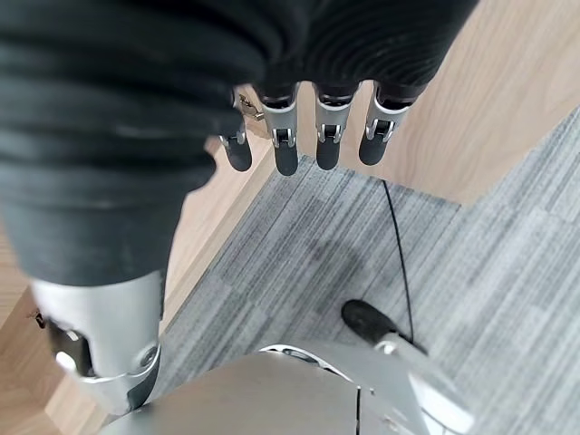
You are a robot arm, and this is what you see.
**Question:** Where along the depth axis is the spot at (257, 172), counting from the camera (centimeters)? Roughly is fine. Number only.
**Answer:** 59

**Question:** Say the depth of the spot at (178, 371). (Unit: centimeters) Roughly is fine. Number only.
**Answer:** 60

**Question:** Along the viewing direction, how far away is the spot at (270, 216) (centimeters)? Roughly is fine. Number only.
**Answer:** 61

**Question:** Tell which is farther away: the spot at (530, 405) or the spot at (38, 388).
**Answer:** spot at (38, 388)

**Question:** How far would I have to move to get from the spot at (416, 218) to the spot at (257, 172) in a straight line (centimeters)? Roughly is fine. Number only.
**Answer:** 32

**Question:** I'd like the distance from the camera to the spot at (416, 218). (Unit: centimeters) Roughly is fine. Number only.
**Answer:** 54

**Question:** how far away is the spot at (507, 390) from the camera in this shot
(Unit: centimeters) Roughly is fine. Number only.
**Answer:** 46

